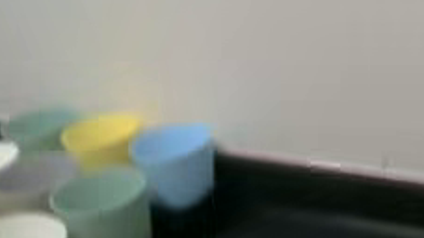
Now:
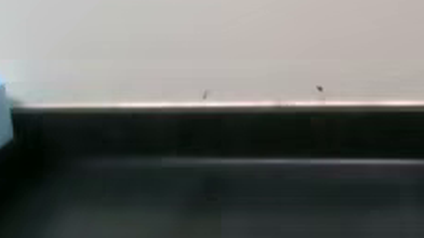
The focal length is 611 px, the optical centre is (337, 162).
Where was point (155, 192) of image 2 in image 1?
out of view
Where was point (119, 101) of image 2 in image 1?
[307, 160]
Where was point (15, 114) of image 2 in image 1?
[217, 162]
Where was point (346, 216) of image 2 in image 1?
out of view
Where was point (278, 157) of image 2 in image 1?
out of view
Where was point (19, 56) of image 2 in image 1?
[225, 111]
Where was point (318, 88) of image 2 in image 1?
out of view
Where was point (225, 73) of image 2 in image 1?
[407, 149]
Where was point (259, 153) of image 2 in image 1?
out of view
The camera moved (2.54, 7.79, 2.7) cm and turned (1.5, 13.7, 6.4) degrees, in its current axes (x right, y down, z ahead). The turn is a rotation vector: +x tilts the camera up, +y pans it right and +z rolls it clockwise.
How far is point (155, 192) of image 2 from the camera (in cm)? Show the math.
Same point in image 1: out of view, so can't triangulate
Estimated depth ~ 48.8 cm
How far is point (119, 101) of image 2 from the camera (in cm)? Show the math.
Same point in image 1: (307, 160)
Lens distortion: small
With the camera's turn undone = (307, 160) rotated by (-1.5, -13.7, -6.4) degrees = (157, 188)
Disparity in y = 188 - 101 = 87 px
Pixels from centre = 188 - 162 = 26 px
Depth = (focal length * move down - pixels from centre * move ahead) / disparity = (611 * 7.79 - 26 * 2.7) / 87 = (4759.69 - 70.2) / 87 = 4689.49 / 87 = 53.9 cm
